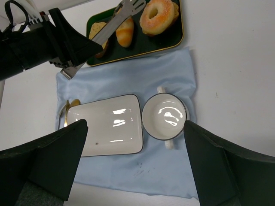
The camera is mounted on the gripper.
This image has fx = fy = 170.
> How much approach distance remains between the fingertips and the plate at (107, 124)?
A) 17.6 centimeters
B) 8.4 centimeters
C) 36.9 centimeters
A)
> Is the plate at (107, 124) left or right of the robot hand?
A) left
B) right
A)
